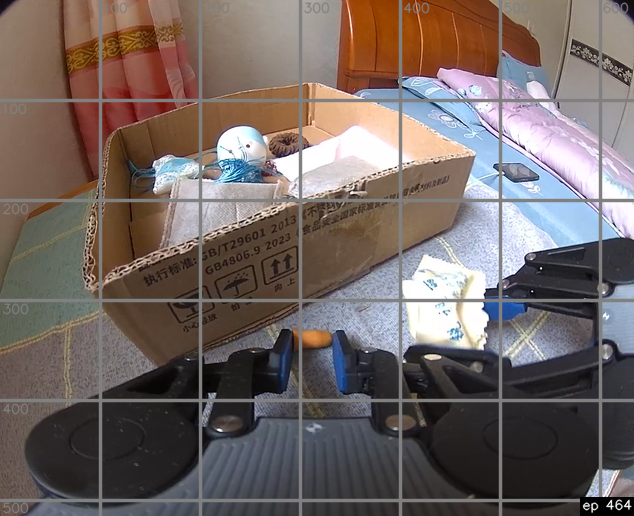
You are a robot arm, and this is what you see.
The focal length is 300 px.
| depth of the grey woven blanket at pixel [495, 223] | 0.246m |
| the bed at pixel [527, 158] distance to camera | 0.668m |
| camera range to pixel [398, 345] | 0.167m |
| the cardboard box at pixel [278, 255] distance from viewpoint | 0.139m |
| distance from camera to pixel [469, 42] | 1.002m |
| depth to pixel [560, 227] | 0.461m |
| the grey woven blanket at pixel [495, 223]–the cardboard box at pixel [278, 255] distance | 0.225m |
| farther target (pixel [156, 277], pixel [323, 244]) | Pixel [323, 244] |
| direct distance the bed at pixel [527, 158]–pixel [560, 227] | 0.334m |
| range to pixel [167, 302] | 0.118m |
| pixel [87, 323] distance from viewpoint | 0.163m |
